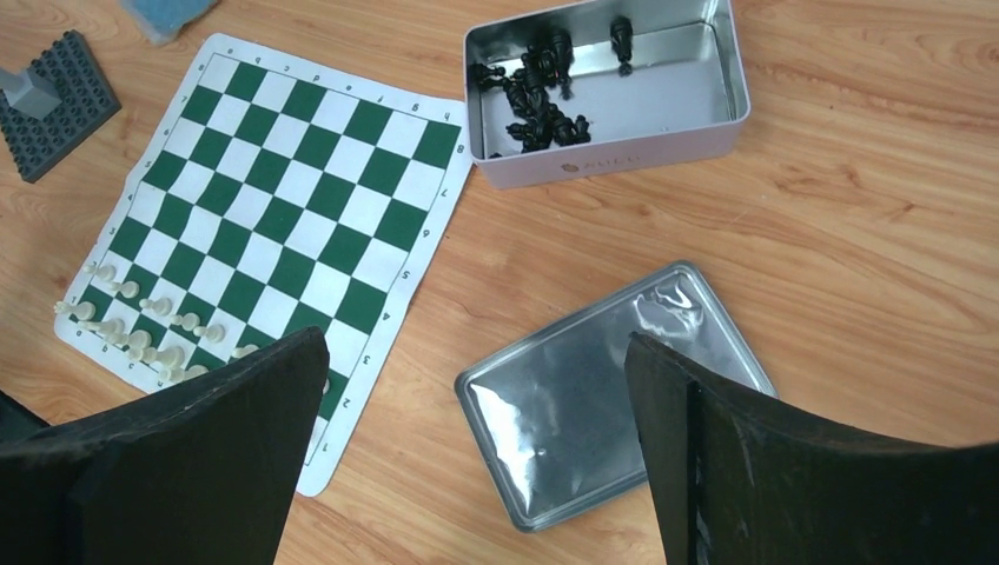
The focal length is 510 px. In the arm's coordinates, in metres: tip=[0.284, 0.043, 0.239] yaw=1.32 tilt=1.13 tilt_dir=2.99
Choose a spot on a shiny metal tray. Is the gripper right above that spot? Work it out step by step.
Shiny metal tray: pixel (542, 393)
Going straight down, the gripper lands at: (552, 377)
Gap right in the picture: about -0.008 m
Gap up in the picture: about -0.011 m
Picture right, in the arm's axes = (cos(yaw), sin(yaw)) = (cos(1.32), sin(1.32)) = (0.248, 0.969)
Picture up, in the arm's axes = (-sin(yaw), cos(yaw)) = (-0.969, 0.248)
Move = gap right * picture right + gap up * picture up = -0.008 * (0.248, 0.969) + (-0.011) * (-0.969, 0.248) = (0.009, -0.010) m
New position = tip + move = (0.284, 0.043) + (0.009, -0.010) = (0.293, 0.033) m
Length of the move = sqrt(0.009^2 + (-0.010)^2) = 0.013 m
Lined up (within 0.02 m)? 0.013 < 0.02, so yes
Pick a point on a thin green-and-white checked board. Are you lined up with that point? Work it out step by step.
Thin green-and-white checked board: pixel (296, 179)
Going straight down, the gripper lands at: (552, 377)
Gap right in the picture: about -0.225 m
Gap up in the picture: about 0.178 m
Picture right, in the arm's axes = (cos(yaw), sin(yaw)) = (cos(1.32), sin(1.32)) = (0.248, 0.969)
Picture up, in the arm's axes = (-sin(yaw), cos(yaw)) = (-0.969, 0.248)
Move = gap right * picture right + gap up * picture up = -0.225 * (0.248, 0.969) + 0.178 * (-0.969, 0.248) = (-0.228, -0.174) m
New position = tip + move = (0.284, 0.043) + (-0.228, -0.174) = (0.056, -0.131) m
Length of the move = sqrt((-0.228)^2 + (-0.174)^2) = 0.287 m
Lined up (within 0.02 m)? 0.287 >= 0.02, so no
